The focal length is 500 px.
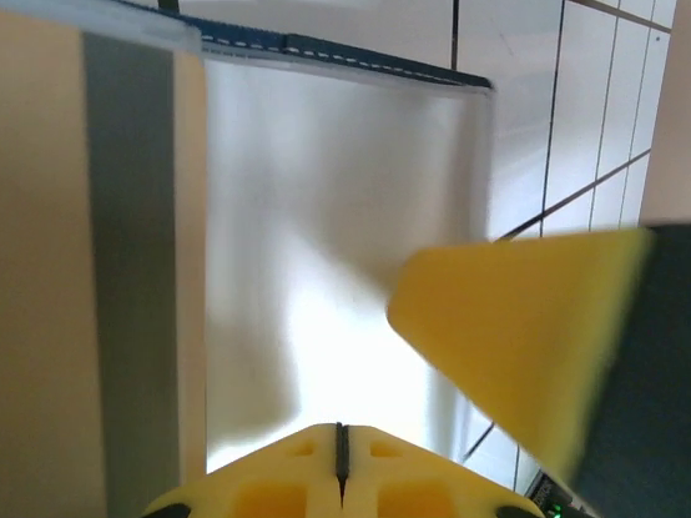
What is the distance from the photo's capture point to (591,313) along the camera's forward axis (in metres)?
0.06

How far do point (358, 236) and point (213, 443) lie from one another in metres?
0.06

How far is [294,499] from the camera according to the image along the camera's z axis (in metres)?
0.07

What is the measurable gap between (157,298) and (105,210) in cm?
1.5

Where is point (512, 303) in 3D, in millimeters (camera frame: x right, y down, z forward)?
(24, 7, 72)

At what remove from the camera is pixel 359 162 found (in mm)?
119

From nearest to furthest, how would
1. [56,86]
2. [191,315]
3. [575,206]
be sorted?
[56,86], [191,315], [575,206]

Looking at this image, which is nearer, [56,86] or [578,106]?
[56,86]

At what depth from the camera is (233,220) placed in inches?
3.38

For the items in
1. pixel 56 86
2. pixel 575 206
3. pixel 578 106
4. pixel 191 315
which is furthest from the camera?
pixel 575 206

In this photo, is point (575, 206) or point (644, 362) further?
point (575, 206)

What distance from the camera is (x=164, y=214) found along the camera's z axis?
68 mm

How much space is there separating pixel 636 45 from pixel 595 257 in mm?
357

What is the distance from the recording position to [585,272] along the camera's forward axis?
2.57 inches

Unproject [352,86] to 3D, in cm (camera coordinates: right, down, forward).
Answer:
(0.2, -3.9, 11.3)

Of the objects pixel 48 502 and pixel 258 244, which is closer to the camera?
pixel 48 502

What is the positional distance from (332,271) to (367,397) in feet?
0.17

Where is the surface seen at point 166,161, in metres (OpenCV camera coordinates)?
(-0.024, -0.013, 0.067)

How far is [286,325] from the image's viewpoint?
0.337 ft

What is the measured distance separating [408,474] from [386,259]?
0.07 metres

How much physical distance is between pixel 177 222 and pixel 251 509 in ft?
0.14

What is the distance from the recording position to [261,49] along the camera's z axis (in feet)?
0.29

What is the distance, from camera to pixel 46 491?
0.06 metres
